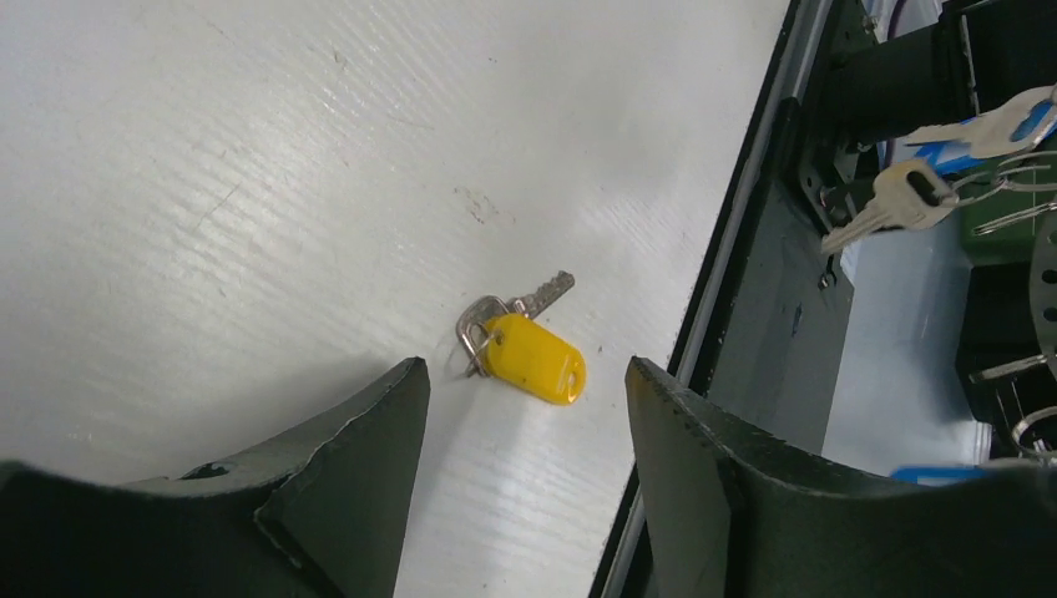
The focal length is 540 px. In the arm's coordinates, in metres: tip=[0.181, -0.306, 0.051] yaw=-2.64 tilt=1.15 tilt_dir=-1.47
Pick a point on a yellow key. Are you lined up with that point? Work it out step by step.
Yellow key: at (536, 360)
Where the gripper would land, going straight down: (465, 371)
Error right in the image ≈ 0.025 m
Error up in the image ≈ 0.004 m
Image right, in the arm's axes = (cos(yaw), sin(yaw)) = (cos(-2.64), sin(-2.64)) = (-0.877, -0.481)
Image up, in the arm's axes = (-sin(yaw), cos(yaw)) = (0.481, -0.877)
Move = error right · image right + error up · image up = 0.025 · (-0.877, -0.481) + 0.004 · (0.481, -0.877) = (-0.020, -0.016) m
Target = tip + move = (0.181, -0.306) + (-0.020, -0.016) = (0.161, -0.322) m
Length of the move = √((-0.020)² + (-0.016)²) = 0.026 m
Lined up (within 0.02 m)? 0.026 ≥ 0.02, so no
